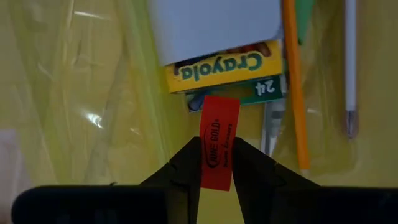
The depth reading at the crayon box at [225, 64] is 129 mm.
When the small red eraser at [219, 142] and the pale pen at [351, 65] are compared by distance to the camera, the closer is the small red eraser.
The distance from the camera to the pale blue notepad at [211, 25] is 121 mm.
